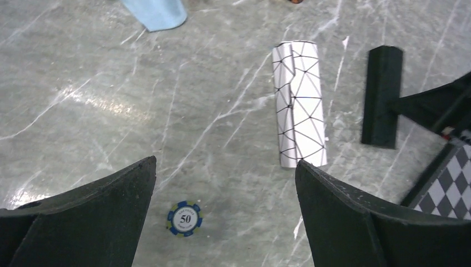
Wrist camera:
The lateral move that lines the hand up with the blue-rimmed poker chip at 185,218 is 5.0 centimeters left.
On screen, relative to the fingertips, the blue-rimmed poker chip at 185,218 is lower.
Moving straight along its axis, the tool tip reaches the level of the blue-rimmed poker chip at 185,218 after 1.6 centimeters.
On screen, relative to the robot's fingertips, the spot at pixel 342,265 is lower.
